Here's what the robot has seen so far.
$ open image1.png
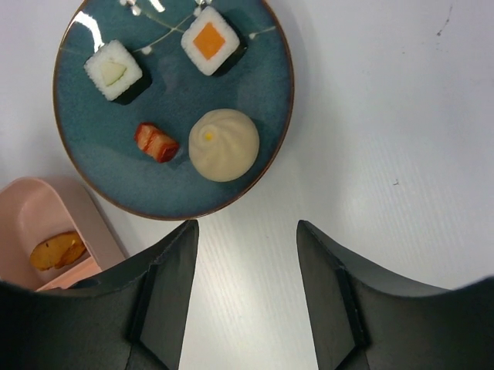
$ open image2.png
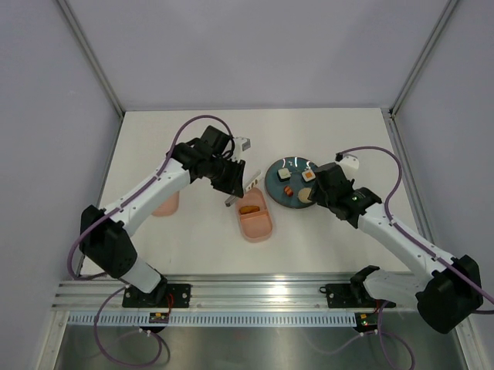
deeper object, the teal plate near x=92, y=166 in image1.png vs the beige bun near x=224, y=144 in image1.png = the teal plate
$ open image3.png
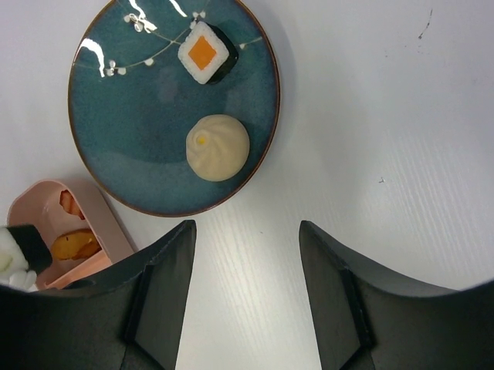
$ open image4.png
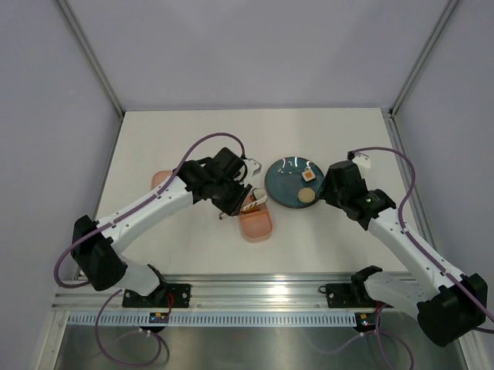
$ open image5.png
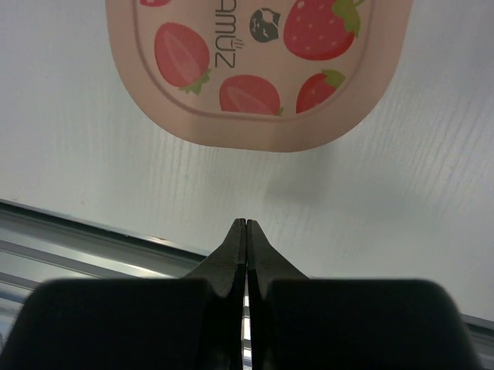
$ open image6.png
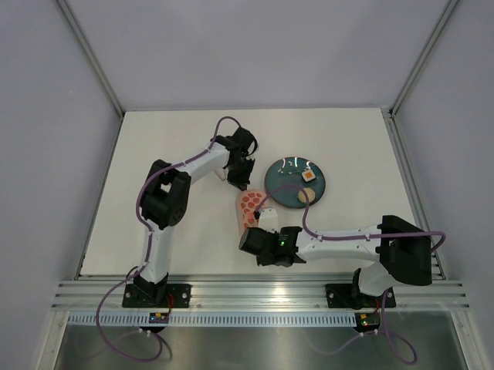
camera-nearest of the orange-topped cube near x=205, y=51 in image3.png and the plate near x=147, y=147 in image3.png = the orange-topped cube
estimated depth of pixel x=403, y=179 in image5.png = 159 millimetres
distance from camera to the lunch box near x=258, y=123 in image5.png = 109 millimetres
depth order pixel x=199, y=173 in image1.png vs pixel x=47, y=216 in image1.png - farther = pixel x=47, y=216 in image1.png
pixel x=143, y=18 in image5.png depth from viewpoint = 101 millimetres
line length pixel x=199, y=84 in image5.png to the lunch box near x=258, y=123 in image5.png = 25 millimetres
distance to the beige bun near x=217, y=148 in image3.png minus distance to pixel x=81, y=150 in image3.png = -58 millimetres
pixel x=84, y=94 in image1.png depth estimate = 273 millimetres
